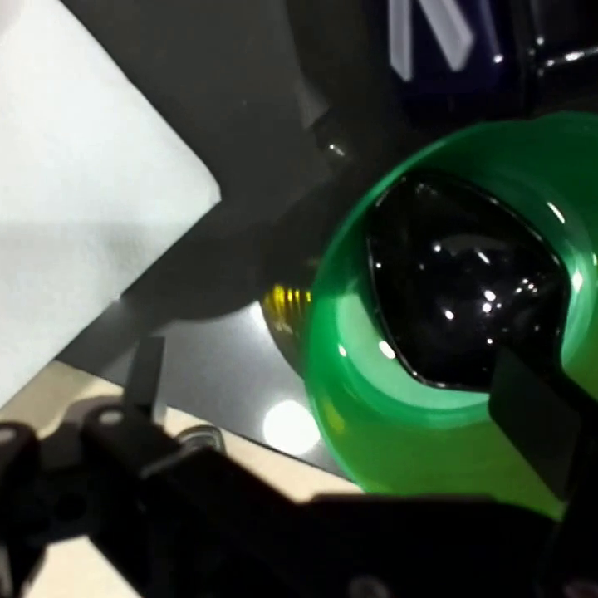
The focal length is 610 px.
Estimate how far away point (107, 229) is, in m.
0.20
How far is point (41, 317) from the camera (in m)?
0.21
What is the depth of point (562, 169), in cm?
18.2
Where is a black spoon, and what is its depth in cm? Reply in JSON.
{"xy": [466, 283], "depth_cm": 17.9}
